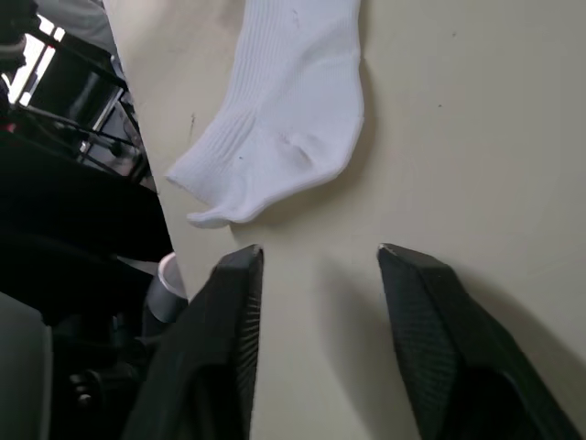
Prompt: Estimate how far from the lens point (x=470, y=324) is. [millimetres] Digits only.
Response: 61

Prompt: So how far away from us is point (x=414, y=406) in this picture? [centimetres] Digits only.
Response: 7.7

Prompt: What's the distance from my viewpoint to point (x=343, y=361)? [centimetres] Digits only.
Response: 10.6

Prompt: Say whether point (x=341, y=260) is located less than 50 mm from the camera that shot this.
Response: no

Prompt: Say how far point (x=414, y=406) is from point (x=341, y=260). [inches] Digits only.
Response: 1.9

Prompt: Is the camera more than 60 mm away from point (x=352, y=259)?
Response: yes

